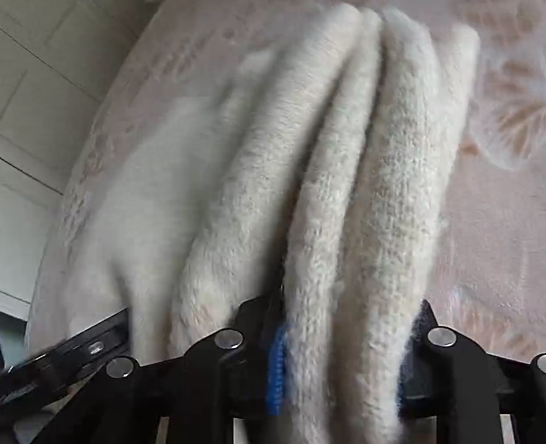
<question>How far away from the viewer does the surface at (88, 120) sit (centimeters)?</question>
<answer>Approximately 119.2 cm.</answer>
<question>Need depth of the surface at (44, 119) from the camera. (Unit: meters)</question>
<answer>Approximately 1.046 m.</answer>
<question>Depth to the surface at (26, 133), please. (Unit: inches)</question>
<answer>Approximately 38.8 in.</answer>
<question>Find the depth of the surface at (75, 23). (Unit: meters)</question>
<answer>Approximately 1.117 m.</answer>
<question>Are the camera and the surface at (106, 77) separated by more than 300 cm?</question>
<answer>No.</answer>
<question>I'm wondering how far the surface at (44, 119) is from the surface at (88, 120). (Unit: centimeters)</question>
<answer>Approximately 18.2 cm.</answer>
